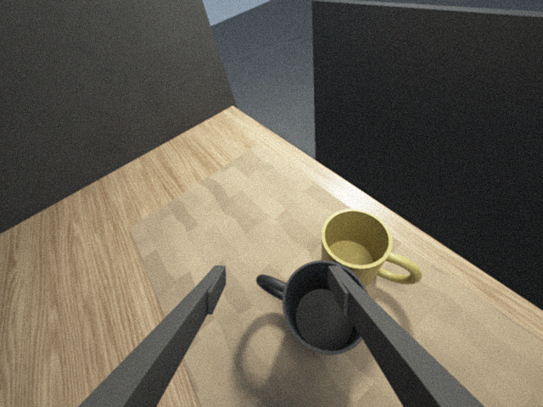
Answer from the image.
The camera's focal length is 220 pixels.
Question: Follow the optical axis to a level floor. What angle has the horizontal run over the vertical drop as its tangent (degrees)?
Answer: 38°

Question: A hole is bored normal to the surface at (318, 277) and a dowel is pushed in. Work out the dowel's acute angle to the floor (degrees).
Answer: 2°

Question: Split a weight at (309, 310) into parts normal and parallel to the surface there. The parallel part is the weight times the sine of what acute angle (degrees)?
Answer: 0°

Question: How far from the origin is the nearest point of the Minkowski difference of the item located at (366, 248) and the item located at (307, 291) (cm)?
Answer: 0.4 cm

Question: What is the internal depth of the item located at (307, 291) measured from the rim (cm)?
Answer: 8.6 cm

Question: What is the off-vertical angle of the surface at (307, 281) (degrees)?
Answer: 2°

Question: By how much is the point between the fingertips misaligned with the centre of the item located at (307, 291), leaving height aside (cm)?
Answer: 3.5 cm

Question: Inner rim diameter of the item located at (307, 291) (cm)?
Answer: 7.0 cm

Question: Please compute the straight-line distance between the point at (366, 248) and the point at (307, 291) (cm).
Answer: 9.8 cm

